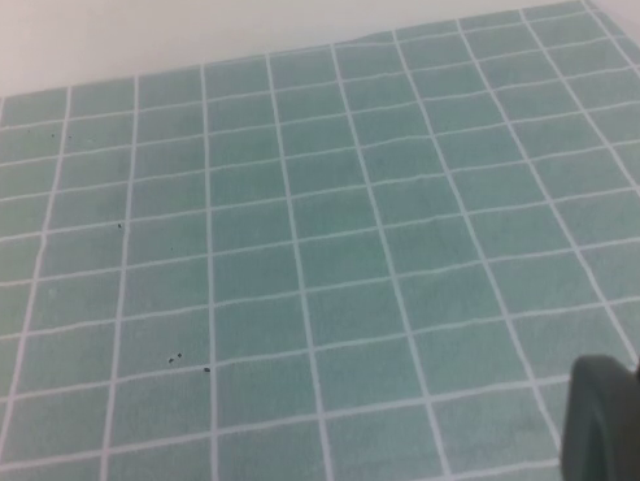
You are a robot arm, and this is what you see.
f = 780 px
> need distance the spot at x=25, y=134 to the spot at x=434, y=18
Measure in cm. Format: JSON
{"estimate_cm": 31.0}
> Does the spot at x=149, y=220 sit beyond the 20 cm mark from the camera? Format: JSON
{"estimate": true}
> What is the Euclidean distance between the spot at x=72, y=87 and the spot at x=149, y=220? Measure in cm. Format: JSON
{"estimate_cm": 18.7}
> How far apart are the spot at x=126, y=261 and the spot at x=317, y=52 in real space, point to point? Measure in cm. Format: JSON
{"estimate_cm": 24.7}
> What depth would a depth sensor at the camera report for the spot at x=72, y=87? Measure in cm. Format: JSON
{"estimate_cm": 59.5}
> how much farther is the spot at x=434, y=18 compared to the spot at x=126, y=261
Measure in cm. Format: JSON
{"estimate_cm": 16.6}
